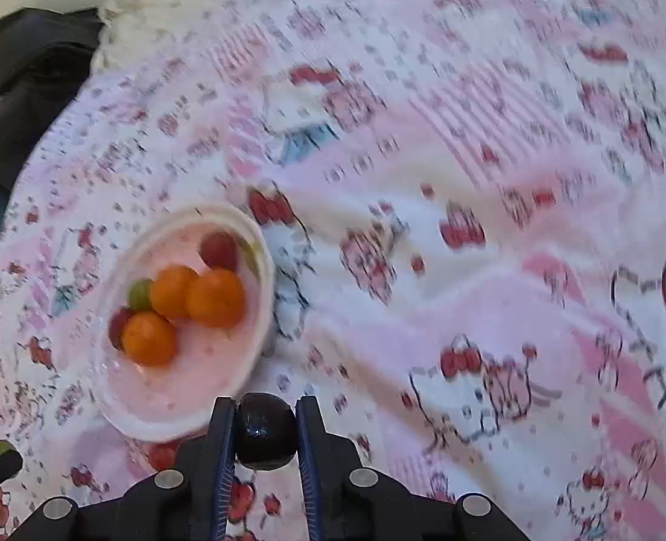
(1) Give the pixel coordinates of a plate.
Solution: [161, 423]
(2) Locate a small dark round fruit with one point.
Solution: [265, 436]
